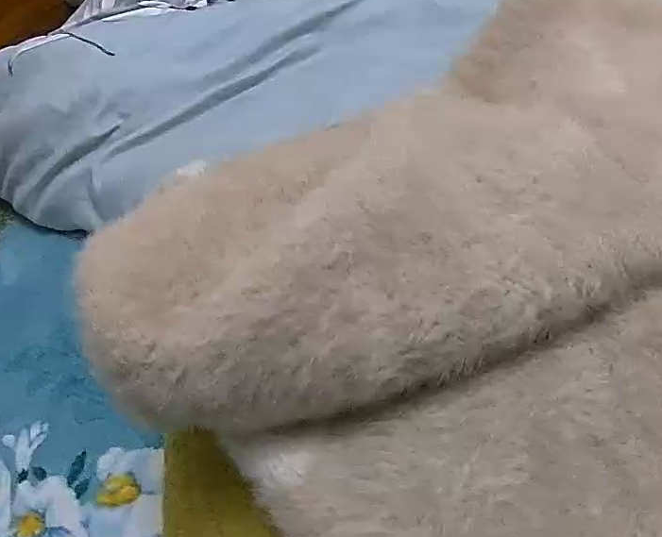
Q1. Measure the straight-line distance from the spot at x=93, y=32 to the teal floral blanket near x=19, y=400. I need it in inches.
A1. 12.9 inches

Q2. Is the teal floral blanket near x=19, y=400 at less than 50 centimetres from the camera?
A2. yes

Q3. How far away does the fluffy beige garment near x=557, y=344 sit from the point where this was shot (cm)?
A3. 11.7 centimetres

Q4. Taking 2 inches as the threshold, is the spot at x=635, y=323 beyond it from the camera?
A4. yes

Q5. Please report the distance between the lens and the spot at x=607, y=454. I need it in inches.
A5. 4.1 inches

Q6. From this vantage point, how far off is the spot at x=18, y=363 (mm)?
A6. 348 millimetres

